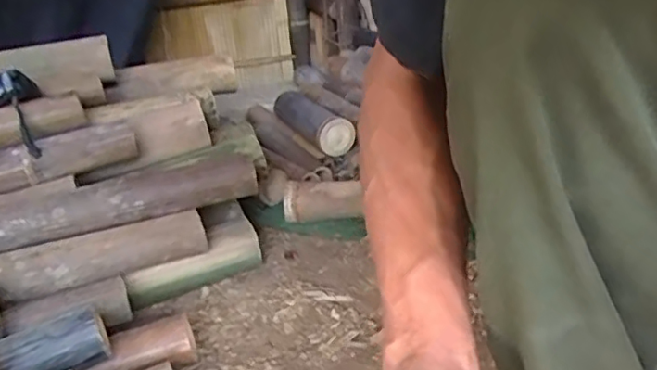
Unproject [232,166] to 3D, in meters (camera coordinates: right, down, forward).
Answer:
(-0.128, -0.025, 0.787)

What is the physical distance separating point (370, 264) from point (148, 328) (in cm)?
33.4

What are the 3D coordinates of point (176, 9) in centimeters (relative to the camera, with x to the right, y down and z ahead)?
(-50.4, -58.2, 196.8)

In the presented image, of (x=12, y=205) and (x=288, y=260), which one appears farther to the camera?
(x=288, y=260)

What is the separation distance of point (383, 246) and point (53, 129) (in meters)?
0.660

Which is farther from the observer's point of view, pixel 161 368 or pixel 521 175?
pixel 161 368

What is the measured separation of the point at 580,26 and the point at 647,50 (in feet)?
0.091

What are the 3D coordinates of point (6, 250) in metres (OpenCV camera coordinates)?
(-0.377, 0.077, 0.697)

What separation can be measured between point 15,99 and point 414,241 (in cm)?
71.9

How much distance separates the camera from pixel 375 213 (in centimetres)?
38.9

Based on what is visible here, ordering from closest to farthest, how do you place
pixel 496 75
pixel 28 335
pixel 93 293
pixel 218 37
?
pixel 496 75, pixel 28 335, pixel 93 293, pixel 218 37

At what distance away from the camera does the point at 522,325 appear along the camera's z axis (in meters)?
0.286

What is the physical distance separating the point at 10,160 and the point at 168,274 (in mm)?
249

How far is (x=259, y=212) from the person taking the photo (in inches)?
40.25

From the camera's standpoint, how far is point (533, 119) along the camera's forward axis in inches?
8.82

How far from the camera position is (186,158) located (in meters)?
0.890

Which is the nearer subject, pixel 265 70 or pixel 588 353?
pixel 588 353

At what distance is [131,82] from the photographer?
43.24 inches

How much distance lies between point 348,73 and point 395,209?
3.556ft

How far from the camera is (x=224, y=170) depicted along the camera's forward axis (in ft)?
2.578

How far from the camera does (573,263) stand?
0.255m

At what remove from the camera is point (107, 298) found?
0.699m

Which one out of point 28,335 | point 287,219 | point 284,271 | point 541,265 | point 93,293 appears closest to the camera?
point 541,265
